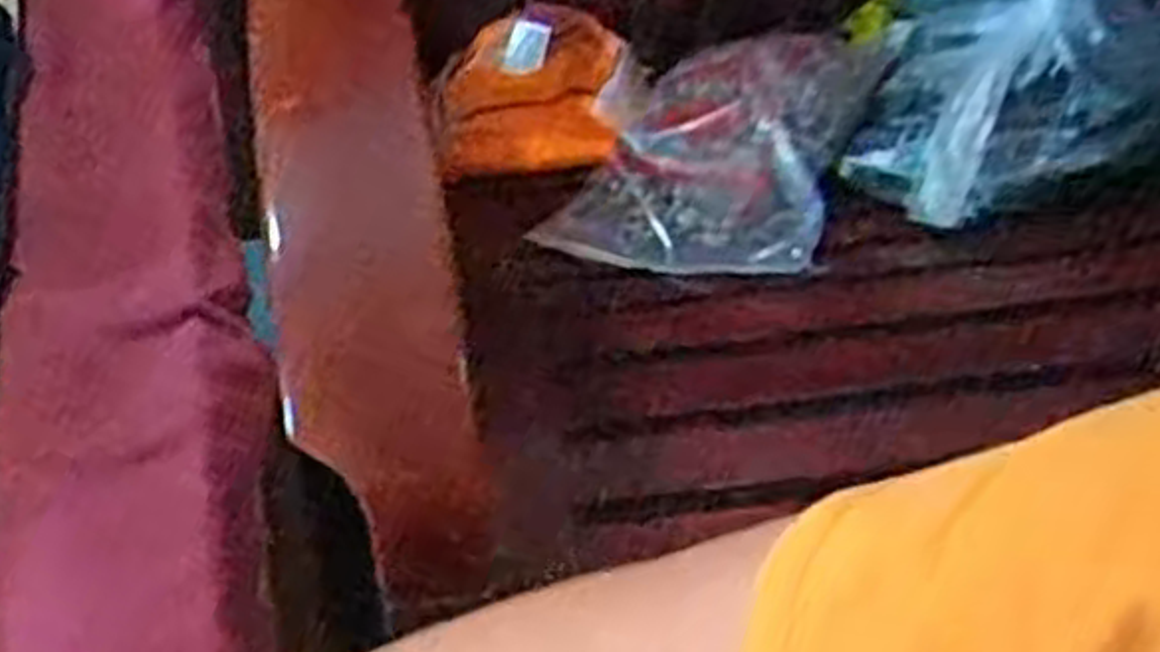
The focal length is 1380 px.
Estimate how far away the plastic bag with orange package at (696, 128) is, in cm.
90.6
